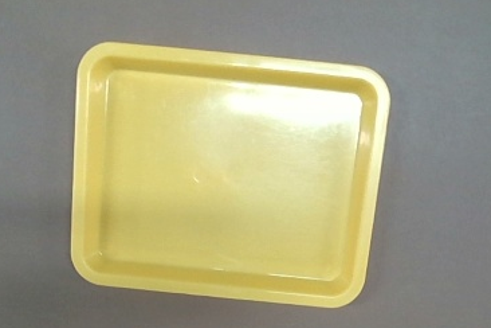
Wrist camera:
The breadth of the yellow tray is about 32.9 centimetres.
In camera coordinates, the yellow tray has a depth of 58.8 centimetres.
